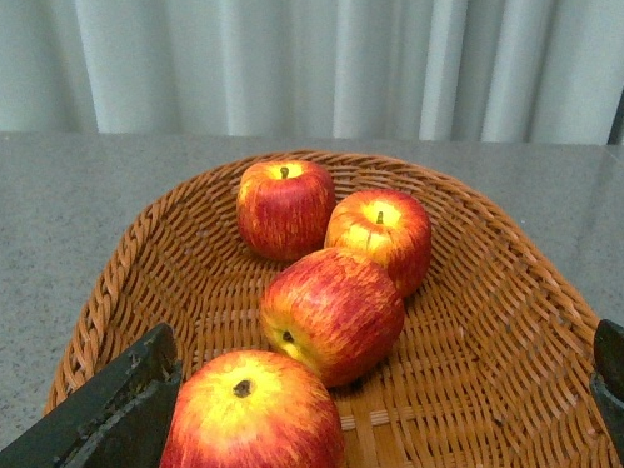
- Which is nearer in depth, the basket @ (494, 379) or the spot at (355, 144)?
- That's the basket @ (494, 379).
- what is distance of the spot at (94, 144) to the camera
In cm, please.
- Somewhere near 60.8 cm.
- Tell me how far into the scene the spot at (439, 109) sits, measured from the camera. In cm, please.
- Its depth is about 60.9 cm.
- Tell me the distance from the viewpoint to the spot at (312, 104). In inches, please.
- 25.4 in.
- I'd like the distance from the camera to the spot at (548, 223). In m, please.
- Around 0.442 m.
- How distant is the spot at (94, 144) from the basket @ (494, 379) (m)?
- That's roughly 0.532 m.
